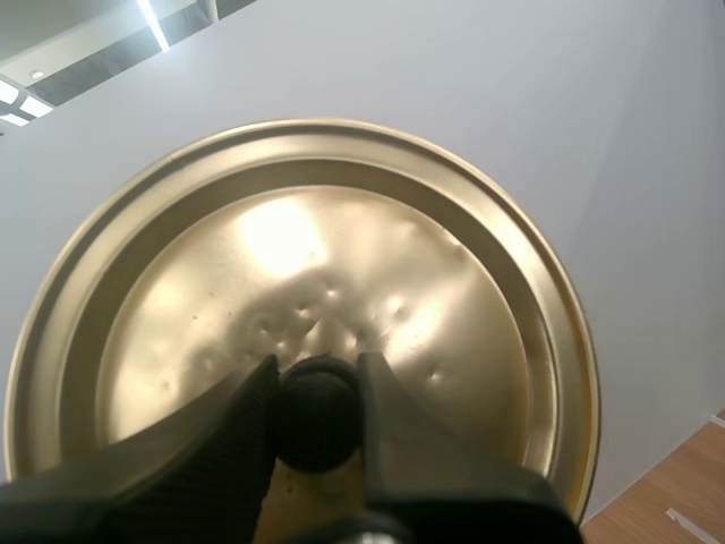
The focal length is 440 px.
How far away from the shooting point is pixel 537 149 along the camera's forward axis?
1.728ft

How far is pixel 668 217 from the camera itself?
594 mm

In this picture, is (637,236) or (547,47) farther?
(637,236)

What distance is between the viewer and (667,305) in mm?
615

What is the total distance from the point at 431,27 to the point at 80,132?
0.36m

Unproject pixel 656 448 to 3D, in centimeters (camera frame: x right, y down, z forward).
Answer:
(42.5, 26.4, 64.8)

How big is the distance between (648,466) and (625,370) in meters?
0.17

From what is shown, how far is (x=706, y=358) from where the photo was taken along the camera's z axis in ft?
2.13

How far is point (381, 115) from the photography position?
0.47 meters

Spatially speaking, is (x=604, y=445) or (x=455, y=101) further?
(x=604, y=445)

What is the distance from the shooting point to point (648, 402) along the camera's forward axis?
2.072ft

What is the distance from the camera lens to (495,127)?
0.51 meters

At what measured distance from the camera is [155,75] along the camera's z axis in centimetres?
40.6

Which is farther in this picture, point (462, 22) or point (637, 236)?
point (637, 236)

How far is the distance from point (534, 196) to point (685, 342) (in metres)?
0.34

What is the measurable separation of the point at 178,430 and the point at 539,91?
0.55m

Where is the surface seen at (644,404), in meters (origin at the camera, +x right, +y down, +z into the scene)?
(0.394, 0.192, 0.629)
